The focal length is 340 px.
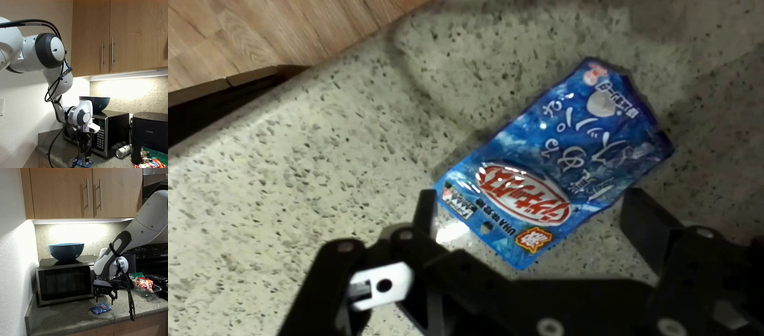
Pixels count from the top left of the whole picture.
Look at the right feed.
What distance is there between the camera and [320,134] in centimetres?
18.0

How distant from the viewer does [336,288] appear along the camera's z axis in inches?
3.51

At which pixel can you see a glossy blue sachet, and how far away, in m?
[554, 155], 0.188 m

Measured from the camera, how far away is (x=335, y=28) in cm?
89.6

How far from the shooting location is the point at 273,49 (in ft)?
2.948

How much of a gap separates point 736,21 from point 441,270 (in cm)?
20.1

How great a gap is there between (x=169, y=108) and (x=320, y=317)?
65.0 centimetres

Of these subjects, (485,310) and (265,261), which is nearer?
(485,310)

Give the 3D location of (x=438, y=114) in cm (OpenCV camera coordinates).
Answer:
(-1.6, -2.9, 18.2)

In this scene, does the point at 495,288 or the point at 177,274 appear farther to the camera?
the point at 177,274

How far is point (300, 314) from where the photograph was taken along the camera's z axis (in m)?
0.081

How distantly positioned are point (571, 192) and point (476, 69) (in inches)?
3.45

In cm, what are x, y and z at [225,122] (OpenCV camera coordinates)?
(-12.9, -2.4, 18.1)

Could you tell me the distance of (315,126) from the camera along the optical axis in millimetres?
178

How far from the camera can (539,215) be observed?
0.660 feet

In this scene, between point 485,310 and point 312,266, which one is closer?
point 485,310

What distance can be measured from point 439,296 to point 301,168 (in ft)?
0.421

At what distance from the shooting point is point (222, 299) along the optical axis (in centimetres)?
21.3
